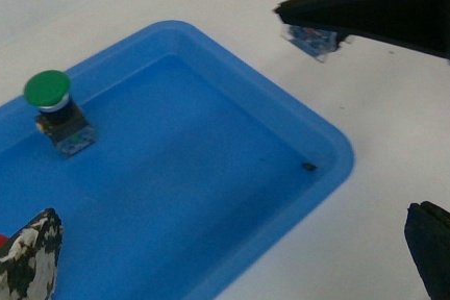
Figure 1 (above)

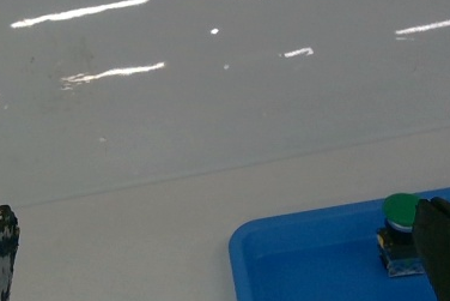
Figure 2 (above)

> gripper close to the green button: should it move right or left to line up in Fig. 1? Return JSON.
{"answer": "left"}
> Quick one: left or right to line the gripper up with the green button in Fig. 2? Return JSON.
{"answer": "right"}
